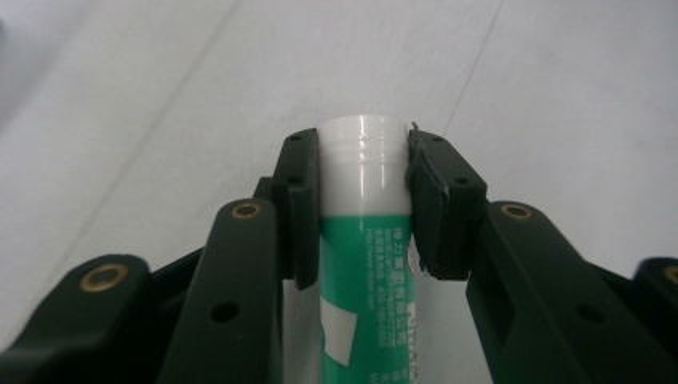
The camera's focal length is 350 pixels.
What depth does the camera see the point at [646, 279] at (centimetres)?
about 6.2 centimetres
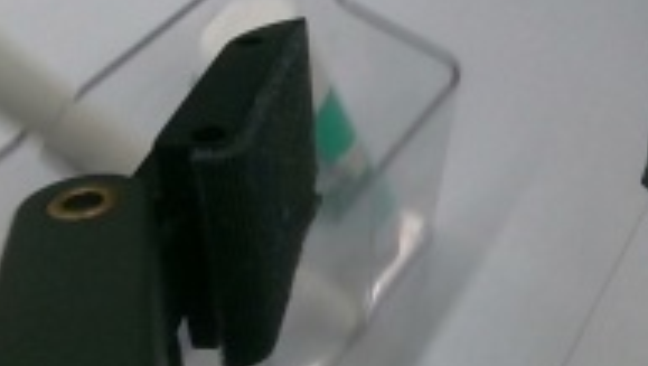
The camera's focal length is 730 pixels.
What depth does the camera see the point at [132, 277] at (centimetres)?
about 7.1 centimetres
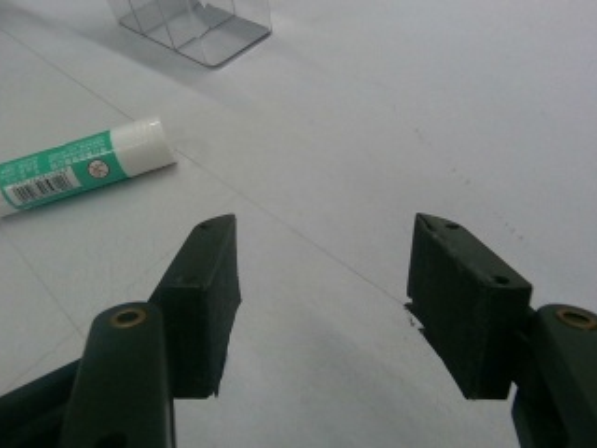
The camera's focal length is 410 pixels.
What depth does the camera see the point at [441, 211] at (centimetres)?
about 18.3 centimetres
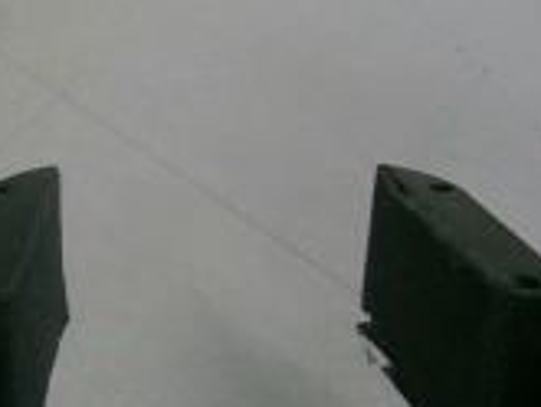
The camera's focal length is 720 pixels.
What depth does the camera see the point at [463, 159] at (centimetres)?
about 17.5 centimetres
